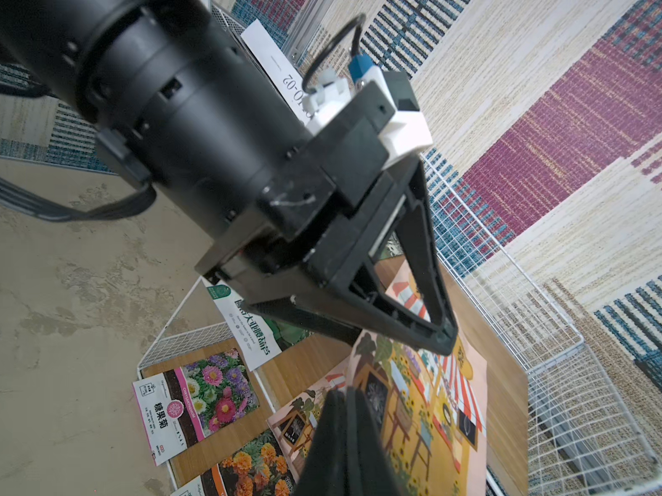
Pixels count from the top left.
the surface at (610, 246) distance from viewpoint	15 in
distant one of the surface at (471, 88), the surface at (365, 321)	The surface at (471, 88)
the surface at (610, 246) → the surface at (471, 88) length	12 in
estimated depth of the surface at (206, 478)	16 in
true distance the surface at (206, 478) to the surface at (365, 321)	18 in
